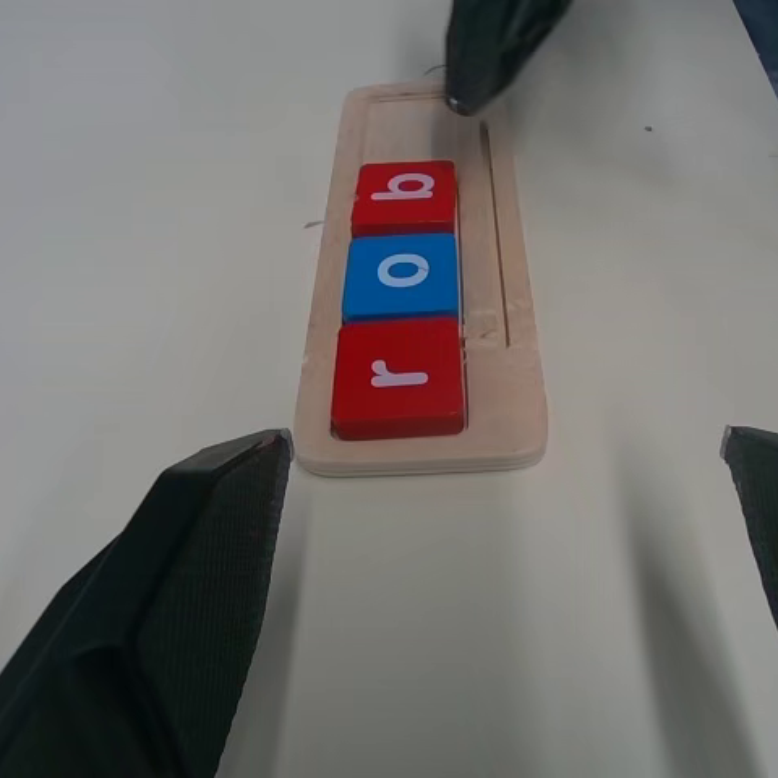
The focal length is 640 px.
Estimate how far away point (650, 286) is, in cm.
18.3
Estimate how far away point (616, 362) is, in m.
0.167
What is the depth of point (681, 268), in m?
0.188
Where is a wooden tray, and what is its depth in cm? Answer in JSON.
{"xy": [401, 122], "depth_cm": 23.4}
